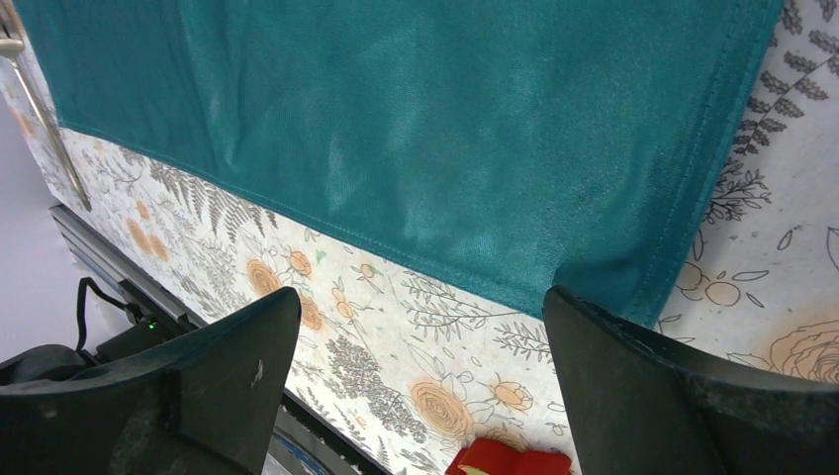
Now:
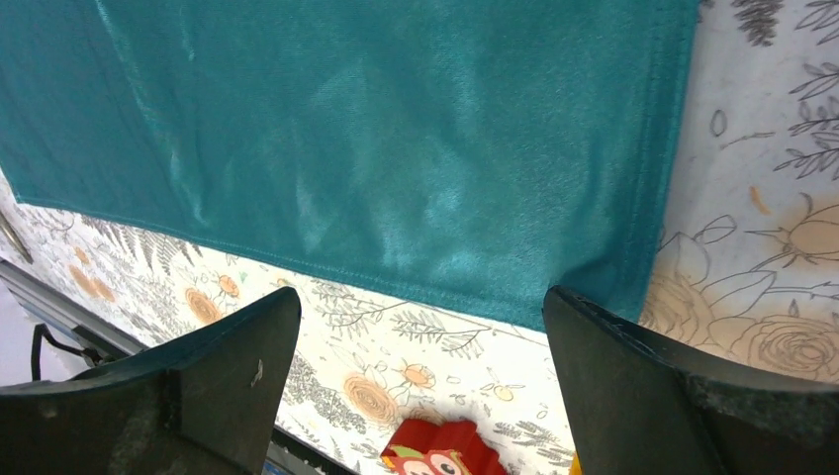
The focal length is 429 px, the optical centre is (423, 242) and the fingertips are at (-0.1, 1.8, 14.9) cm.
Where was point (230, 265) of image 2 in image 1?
[307, 241]
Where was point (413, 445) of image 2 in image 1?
[486, 469]
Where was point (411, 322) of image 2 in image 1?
[521, 335]
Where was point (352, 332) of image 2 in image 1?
[440, 335]
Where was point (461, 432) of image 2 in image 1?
[551, 467]
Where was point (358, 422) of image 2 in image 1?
[418, 429]
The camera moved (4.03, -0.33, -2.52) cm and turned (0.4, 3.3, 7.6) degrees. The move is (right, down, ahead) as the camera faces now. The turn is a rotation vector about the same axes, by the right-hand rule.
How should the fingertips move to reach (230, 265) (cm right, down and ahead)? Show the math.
In image 1: (307, 241)
Lens distortion: small
With the camera's turn undone = (307, 241) rotated by (-0.4, -3.3, -7.6) degrees = (281, 261)
Parallax in x = 281 − 230 = 51 px
Pixels from centre = 281 − 423 = -142 px
Depth = (focal length × move right − pixels from centre × move ahead) / parallax = (429 × 4.03 − (-142) × (-2.52)) / 51 = (1728.87 − 357.84) / 51 = 1371.03 / 51 = 26.9 cm
Right of the camera = (x − centre x) × depth / focal length = (230 − 423) × 26.9 / 429 = -12.1 cm
Down from the camera = (y − centre y) × depth / focal length = (265 − 242) × 26.9 / 429 = 1.4 cm
From the fingertips = (right, down, depth) − fingertips = (-12.1, 1.4, 26.9) − (-0.1, 1.8, 14.9) = (-12.0, -0.4, 12.0) cm
Would the fingertips close on that exact spot? no
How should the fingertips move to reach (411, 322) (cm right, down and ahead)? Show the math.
In image 1: (521, 335)
Lens distortion: small
With the camera's turn undone = (521, 335) rotated by (-0.4, -3.3, -7.6) degrees = (507, 325)
Parallax in x = 507 − 411 = 96 px
Pixels from centre = 507 − 423 = 84 px
Depth = (focal length × move right − pixels from centre × move ahead) / parallax = (429 × 4.03 − 84 × (-2.52)) / 96 = (1728.87 − (-211.68)) / 96 = 1940.55 / 96 = 20.2 cm
Right of the camera = (x − centre x) × depth / focal length = (411 − 423) × 20.2 / 429 = -0.6 cm
Down from the camera = (y − centre y) × depth / focal length = (322 − 242) × 20.2 / 429 = 3.8 cm
From the fingertips = (right, down, depth) − fingertips = (-0.6, 3.8, 20.2) − (-0.1, 1.8, 14.9) = (-0.5, 2.0, 5.3) cm
Would the fingertips close on that exact spot? no
